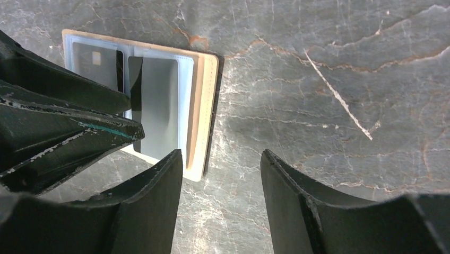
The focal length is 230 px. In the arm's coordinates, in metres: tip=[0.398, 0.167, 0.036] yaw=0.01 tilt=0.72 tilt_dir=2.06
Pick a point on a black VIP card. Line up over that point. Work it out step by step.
Black VIP card: pixel (97, 60)
Going straight down, the gripper lands at: (237, 139)
Offset right in the picture ~ -0.135 m
Offset up in the picture ~ 0.060 m
Picture right, in the arm's axes = (cos(yaw), sin(yaw)) = (cos(0.01), sin(0.01)) = (1.000, 0.010)
Picture up, in the arm's axes = (-sin(yaw), cos(yaw)) = (-0.010, 1.000)
Move = offset right * picture right + offset up * picture up = -0.135 * (1.000, 0.010) + 0.060 * (-0.010, 1.000) = (-0.136, 0.059) m
Target = tip + move = (0.398, 0.167) + (-0.136, 0.059) = (0.262, 0.226) m
Distance to move = sqrt((-0.136)**2 + 0.059**2) = 0.148 m
Lined up before the move (within 0.02 m)? 0.148 >= 0.02, so no
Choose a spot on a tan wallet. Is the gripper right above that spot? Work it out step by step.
Tan wallet: pixel (202, 91)
Going straight down, the gripper lands at: (237, 139)
Offset right in the picture ~ -0.026 m
Offset up in the picture ~ 0.037 m
Picture right, in the arm's axes = (cos(yaw), sin(yaw)) = (cos(0.01), sin(0.01)) = (1.000, 0.010)
Picture up, in the arm's axes = (-sin(yaw), cos(yaw)) = (-0.010, 1.000)
Move = offset right * picture right + offset up * picture up = -0.026 * (1.000, 0.010) + 0.037 * (-0.010, 1.000) = (-0.026, 0.037) m
Target = tip + move = (0.398, 0.167) + (-0.026, 0.037) = (0.372, 0.204) m
Distance to move = sqrt((-0.026)**2 + 0.037**2) = 0.045 m
Lined up (within 0.02 m)? 0.045 >= 0.02, so no
